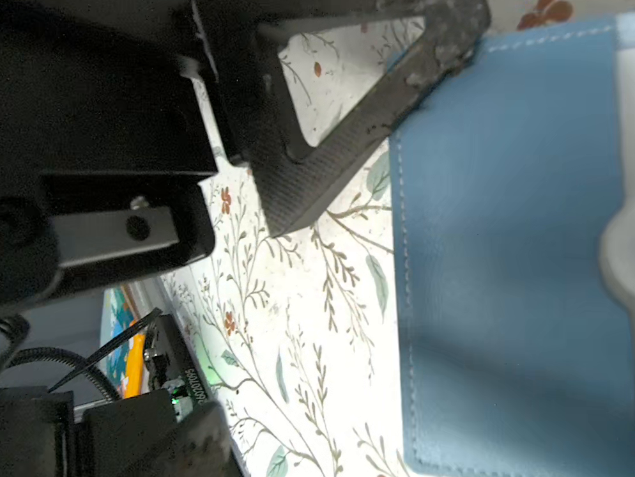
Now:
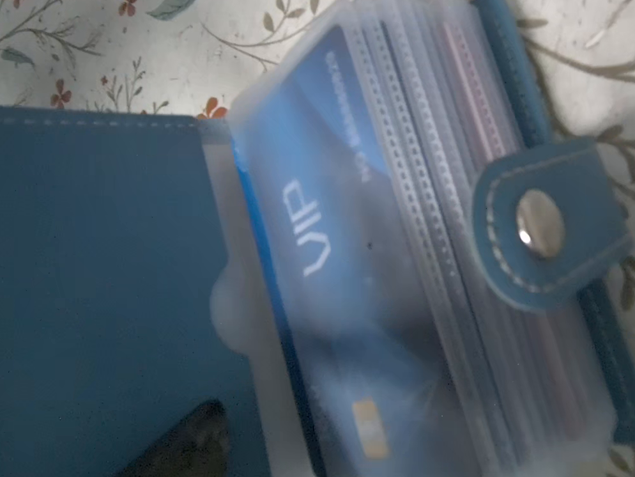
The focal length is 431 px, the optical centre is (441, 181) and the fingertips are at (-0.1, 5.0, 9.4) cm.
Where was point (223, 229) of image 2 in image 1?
[626, 155]
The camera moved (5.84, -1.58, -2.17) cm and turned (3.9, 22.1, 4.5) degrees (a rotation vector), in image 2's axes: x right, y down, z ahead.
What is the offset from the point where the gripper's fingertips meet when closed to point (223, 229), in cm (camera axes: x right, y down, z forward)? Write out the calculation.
Match in image 1: (626, 155)
Lens distortion: small
Without the rotation = (626, 155) rotated by (-3.9, -22.1, -4.5) degrees = (448, 179)
Shift in x = 448 - 223 = 225 px
Pixels from centre = 448 - 441 = 7 px
Depth = (focal length × move right - pixels from centre × move ahead) / shift = (431 × 5.84 - 7 × (-2.17)) / 225 = (2517.04 - (-15.19)) / 225 = 2532.23 / 225 = 11.3 cm
Right of the camera = (x - centre x) × depth / focal length = (223 - 441) × 11.3 / 431 = -5.7 cm
Down from the camera = (y - centre y) × depth / focal length = (229 - 181) × 11.3 / 431 = 1.3 cm
Offset = (right, down, depth) - fingertips = (-5.7, 1.3, 11.3) - (-0.1, 5.0, 9.4) = (-5.6, -3.7, 1.9) cm
Between the fingers? no
